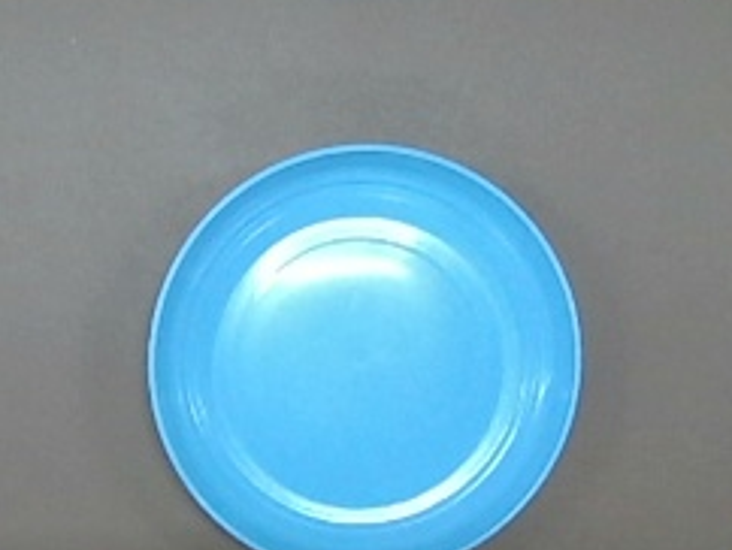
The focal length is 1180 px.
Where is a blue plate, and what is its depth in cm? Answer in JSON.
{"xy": [367, 318], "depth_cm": 54.8}
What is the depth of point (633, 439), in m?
0.567
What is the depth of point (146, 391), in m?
0.556
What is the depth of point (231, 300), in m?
0.543
